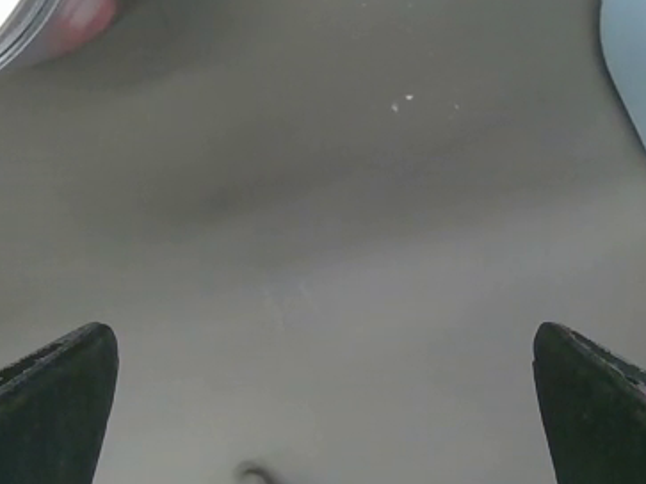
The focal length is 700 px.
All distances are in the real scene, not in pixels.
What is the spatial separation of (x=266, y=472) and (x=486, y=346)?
0.296 ft

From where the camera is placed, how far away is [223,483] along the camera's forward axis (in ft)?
0.813

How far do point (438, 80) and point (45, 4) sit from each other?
0.129 meters

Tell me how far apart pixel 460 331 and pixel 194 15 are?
0.132 metres

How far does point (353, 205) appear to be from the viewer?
21.8 cm

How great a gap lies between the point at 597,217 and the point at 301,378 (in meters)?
0.112

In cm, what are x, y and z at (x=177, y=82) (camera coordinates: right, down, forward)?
(-4.2, -4.5, 20.0)

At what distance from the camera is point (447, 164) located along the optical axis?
0.712 ft

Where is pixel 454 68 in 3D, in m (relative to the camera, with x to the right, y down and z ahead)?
(0.039, -0.052, 0.207)

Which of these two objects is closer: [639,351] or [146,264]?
[146,264]

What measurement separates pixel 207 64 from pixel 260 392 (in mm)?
109

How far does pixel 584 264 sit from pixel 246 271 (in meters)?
0.113

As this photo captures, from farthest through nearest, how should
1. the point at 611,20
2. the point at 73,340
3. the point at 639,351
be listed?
the point at 639,351 → the point at 611,20 → the point at 73,340

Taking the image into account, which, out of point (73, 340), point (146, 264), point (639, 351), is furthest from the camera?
point (639, 351)

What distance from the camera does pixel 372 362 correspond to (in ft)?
0.780

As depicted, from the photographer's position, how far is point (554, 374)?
136 millimetres

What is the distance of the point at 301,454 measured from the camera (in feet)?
0.811

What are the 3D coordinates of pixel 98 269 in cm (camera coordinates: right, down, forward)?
(-6.9, 0.9, 21.7)

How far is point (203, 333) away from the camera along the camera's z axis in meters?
0.228

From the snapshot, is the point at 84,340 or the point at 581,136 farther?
the point at 581,136

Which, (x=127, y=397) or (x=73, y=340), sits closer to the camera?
(x=73, y=340)

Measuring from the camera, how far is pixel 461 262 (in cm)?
22.9

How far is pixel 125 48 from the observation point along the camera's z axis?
0.643ft
